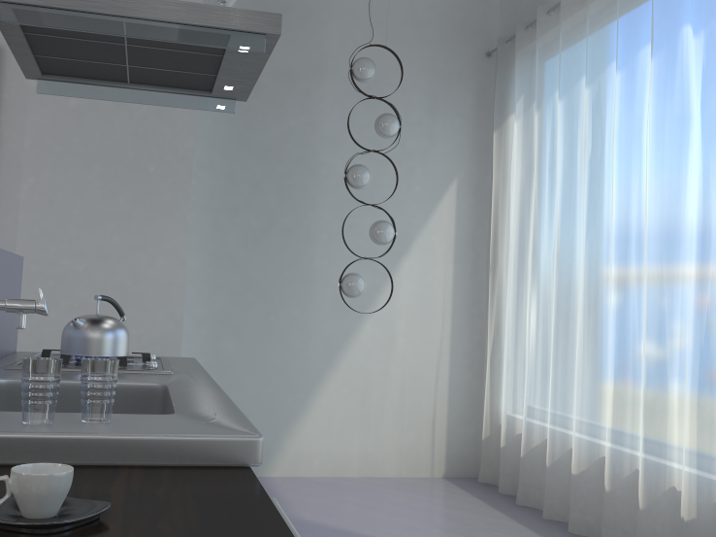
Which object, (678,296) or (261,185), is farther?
(261,185)

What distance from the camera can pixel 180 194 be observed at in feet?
16.1

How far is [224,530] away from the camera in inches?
44.2

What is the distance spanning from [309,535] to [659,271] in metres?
2.15

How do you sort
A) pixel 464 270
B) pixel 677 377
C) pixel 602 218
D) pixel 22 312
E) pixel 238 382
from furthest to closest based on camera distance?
pixel 464 270, pixel 238 382, pixel 602 218, pixel 677 377, pixel 22 312

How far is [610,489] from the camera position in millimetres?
4310

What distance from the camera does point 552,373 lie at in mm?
4977

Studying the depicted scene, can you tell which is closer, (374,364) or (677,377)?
(677,377)

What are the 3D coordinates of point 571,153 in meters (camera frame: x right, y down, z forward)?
(1.24, -0.66, 4.97)

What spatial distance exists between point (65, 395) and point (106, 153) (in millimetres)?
2634

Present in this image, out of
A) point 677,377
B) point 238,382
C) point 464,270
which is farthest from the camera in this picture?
point 464,270

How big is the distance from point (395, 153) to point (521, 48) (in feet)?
3.70

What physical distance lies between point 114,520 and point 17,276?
253cm

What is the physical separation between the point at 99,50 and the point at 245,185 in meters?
2.77

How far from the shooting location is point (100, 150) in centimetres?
481

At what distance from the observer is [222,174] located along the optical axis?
19.1 ft

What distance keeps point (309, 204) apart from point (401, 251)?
0.73 m

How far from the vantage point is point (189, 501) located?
128 cm

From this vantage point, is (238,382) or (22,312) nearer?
(22,312)

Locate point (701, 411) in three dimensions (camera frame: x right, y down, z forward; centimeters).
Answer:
(146, 61, 368)

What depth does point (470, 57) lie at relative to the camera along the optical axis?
20.6 feet

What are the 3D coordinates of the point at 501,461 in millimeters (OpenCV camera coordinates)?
(925, 1247, 5598)

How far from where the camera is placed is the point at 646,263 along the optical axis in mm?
4105
